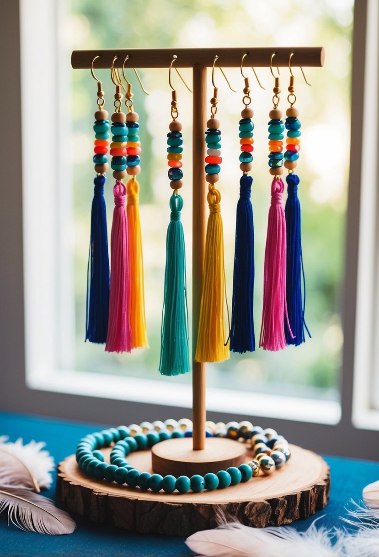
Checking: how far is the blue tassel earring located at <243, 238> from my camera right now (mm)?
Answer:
About 357 mm
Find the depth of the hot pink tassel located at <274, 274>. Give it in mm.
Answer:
About 358 mm
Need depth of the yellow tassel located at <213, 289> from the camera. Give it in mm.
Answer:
About 359 mm
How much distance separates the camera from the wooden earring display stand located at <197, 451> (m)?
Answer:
About 0.373 m
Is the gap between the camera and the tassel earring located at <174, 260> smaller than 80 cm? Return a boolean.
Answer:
True
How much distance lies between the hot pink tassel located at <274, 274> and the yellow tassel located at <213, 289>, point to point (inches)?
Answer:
About 0.9 in
